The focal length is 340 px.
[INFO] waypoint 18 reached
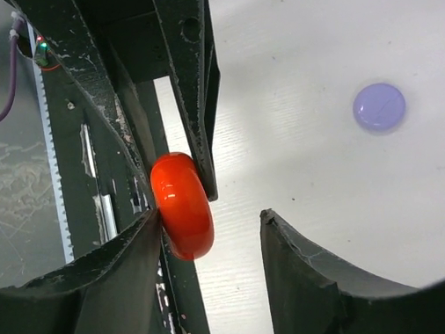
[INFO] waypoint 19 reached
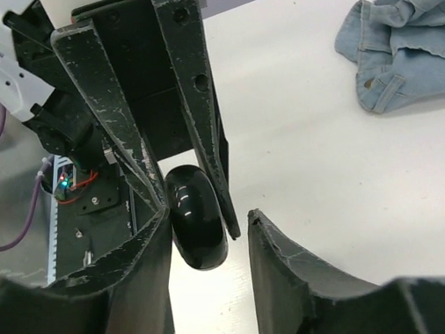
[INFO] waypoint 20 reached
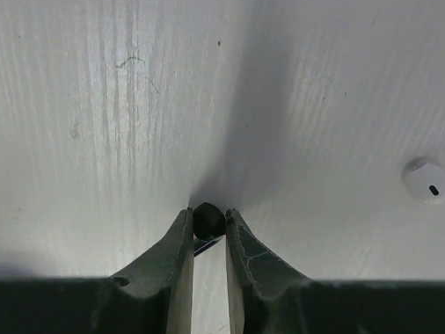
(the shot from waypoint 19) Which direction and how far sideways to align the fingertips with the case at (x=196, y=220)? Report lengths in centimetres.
Just about 0.6 cm left.
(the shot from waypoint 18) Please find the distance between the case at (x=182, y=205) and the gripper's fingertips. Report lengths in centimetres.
1.4 cm from the fingertips.
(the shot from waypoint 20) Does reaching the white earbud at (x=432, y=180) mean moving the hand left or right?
Confirmed: right.
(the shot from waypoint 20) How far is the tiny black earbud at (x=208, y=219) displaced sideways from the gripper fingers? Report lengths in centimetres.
0.1 cm left, roughly.
